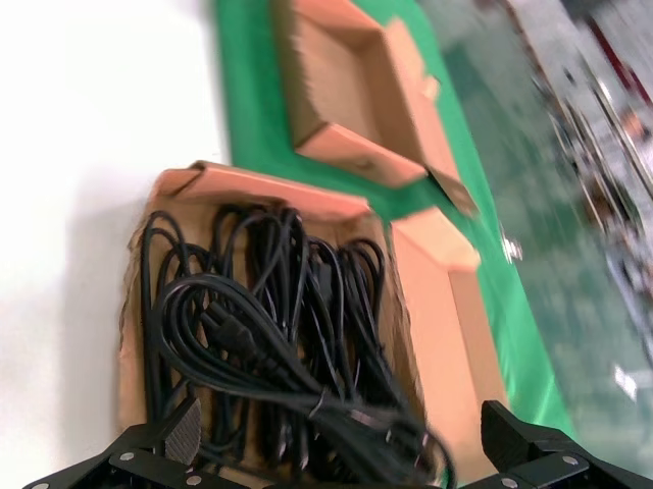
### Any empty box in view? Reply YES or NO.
YES

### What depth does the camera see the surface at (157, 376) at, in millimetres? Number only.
229

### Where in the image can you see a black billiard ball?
not in frame

